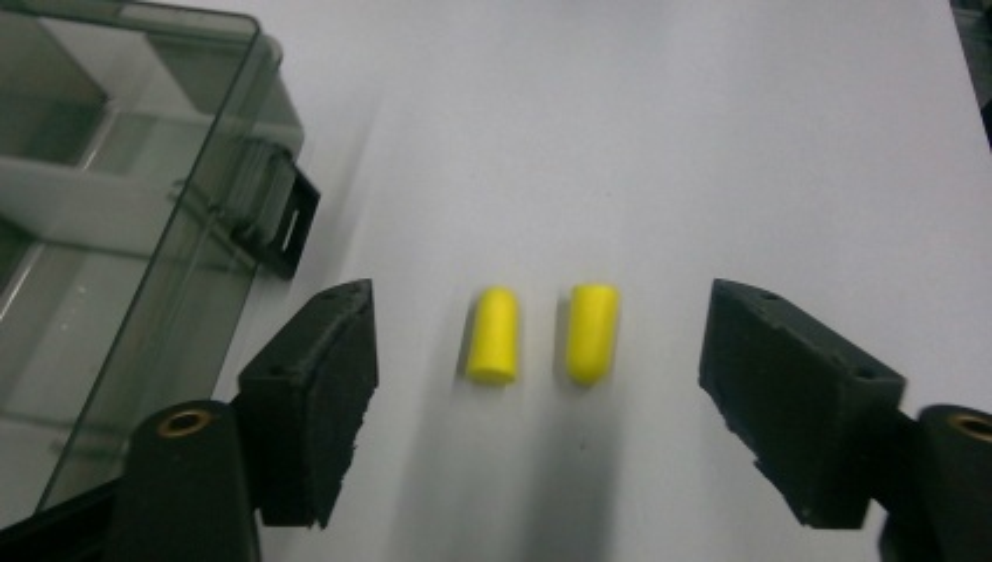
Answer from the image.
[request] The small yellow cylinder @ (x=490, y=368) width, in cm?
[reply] 1.1 cm.
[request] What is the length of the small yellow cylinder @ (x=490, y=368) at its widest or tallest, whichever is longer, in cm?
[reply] 2.4 cm.
